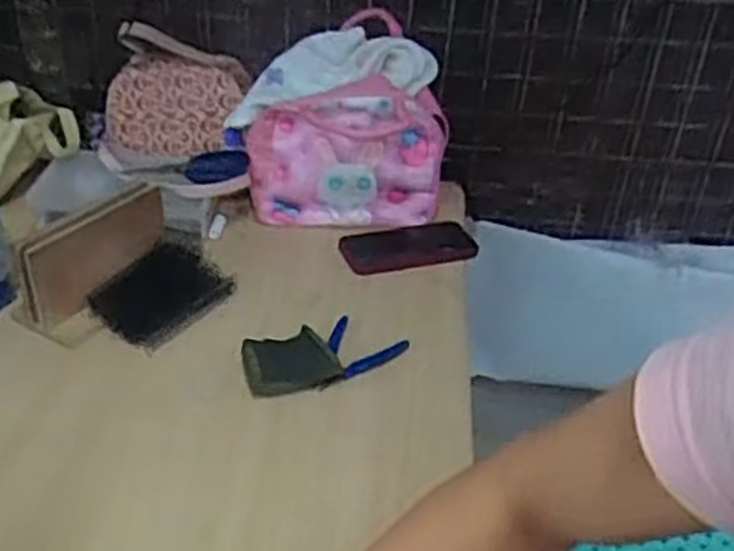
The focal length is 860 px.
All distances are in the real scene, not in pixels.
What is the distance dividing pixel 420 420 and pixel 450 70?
64.8cm

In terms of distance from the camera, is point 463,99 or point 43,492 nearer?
point 43,492

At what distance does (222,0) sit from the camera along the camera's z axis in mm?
1278

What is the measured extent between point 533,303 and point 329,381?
25.79 inches

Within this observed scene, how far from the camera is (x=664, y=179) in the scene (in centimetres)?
148.7

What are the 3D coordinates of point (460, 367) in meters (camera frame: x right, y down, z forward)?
(0.104, 0.104, 0.974)

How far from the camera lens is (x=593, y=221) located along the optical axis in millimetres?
1514

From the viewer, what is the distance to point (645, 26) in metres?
1.328

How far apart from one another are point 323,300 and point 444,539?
65.1 cm

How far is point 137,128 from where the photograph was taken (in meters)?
1.295

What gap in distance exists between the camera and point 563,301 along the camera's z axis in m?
1.494

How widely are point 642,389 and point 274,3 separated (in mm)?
1079

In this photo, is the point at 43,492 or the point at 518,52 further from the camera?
the point at 518,52

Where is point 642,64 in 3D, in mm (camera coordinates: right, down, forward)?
(404, -308, 1364)

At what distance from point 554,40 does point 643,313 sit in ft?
1.585

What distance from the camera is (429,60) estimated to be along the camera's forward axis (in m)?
1.267

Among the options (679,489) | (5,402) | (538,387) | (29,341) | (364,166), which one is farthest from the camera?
(538,387)

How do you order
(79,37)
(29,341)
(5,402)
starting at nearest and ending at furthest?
(5,402)
(29,341)
(79,37)

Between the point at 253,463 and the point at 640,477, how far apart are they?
1.690 ft

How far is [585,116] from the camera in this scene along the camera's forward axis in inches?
56.00

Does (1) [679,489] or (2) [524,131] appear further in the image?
(2) [524,131]

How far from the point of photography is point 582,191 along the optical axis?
4.899 ft

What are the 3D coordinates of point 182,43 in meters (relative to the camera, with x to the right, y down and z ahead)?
(-0.280, -0.346, 1.319)
